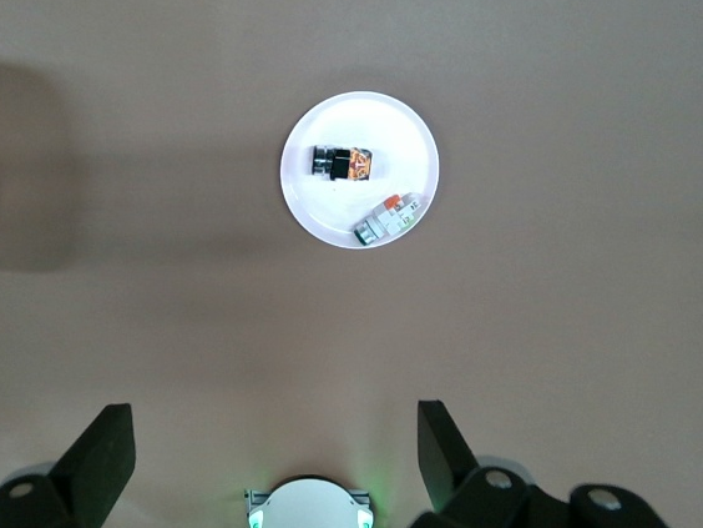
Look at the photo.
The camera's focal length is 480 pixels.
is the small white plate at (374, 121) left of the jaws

nope

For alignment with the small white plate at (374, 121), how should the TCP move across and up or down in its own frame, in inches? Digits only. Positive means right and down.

(3.6, -5.7)

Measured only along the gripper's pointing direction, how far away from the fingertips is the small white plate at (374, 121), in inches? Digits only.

16.2

